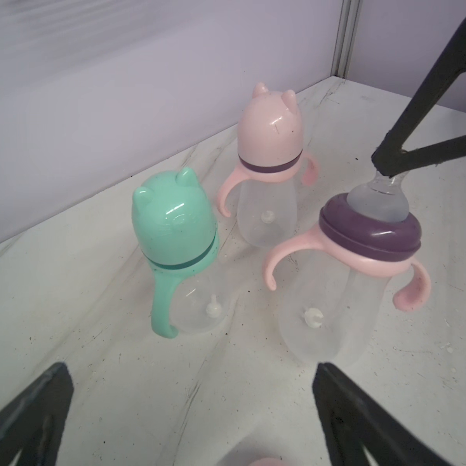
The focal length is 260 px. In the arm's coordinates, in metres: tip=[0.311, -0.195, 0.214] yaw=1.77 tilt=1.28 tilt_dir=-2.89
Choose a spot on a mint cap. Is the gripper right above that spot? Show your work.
Mint cap: at (172, 226)
Spot straight below the gripper: (235, 462)
Gap right in the picture ≈ -0.022 m
Gap up in the picture ≈ 0.105 m
Picture right, in the arm's axes = (cos(yaw), sin(yaw)) = (cos(1.77), sin(1.77)) = (-0.198, 0.980)
Picture up, in the arm's axes = (-sin(yaw), cos(yaw)) = (-0.980, -0.198)
Move = gap right × picture right + gap up × picture up = -0.022 × (-0.198, 0.980) + 0.105 × (-0.980, -0.198) = (-0.099, -0.042) m
Target = tip + move = (0.311, -0.195) + (-0.099, -0.042) = (0.212, -0.237) m
Length of the move = √((-0.099)² + (-0.042)²) = 0.108 m
Lined up (within 0.02 m)? 0.108 ≥ 0.02, so no
